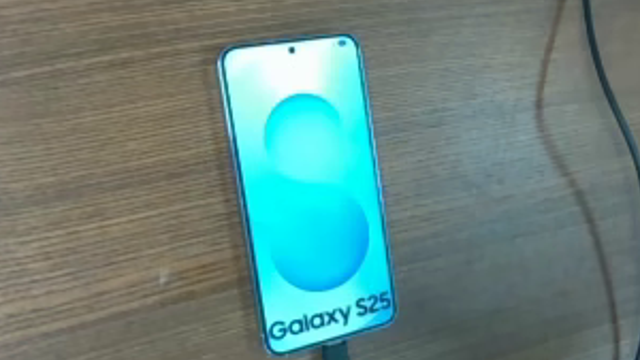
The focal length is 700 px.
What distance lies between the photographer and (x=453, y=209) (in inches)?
14.63

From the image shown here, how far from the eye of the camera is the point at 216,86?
1.048ft

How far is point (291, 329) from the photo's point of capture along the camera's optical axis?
0.330 m

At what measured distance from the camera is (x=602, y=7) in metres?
0.406

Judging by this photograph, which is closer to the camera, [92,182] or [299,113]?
[92,182]

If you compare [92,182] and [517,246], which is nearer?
[92,182]

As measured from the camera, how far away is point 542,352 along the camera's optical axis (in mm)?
400

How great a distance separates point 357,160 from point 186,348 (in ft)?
0.386

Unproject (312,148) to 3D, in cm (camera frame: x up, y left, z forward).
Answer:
(1.5, 0.3, 32.9)

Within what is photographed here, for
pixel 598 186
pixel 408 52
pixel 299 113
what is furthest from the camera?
pixel 598 186

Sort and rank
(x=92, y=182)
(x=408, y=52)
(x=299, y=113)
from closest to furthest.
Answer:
(x=92, y=182)
(x=299, y=113)
(x=408, y=52)

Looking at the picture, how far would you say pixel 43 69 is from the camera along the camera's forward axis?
29.2 centimetres

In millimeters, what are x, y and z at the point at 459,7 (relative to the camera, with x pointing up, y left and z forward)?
(94, -76, 368)

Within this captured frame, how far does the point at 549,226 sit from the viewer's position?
15.63 inches

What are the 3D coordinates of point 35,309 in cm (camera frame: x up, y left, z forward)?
(-5.4, 11.9, 29.5)

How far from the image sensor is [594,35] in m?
0.404

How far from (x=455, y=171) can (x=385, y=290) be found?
7.6cm

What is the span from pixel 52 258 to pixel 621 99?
0.331 m

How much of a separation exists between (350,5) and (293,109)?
64 mm

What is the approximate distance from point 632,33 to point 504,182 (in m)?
0.133

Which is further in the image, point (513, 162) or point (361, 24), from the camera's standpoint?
point (513, 162)

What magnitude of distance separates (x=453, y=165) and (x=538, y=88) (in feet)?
0.238

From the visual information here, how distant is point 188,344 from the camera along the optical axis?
0.320 m
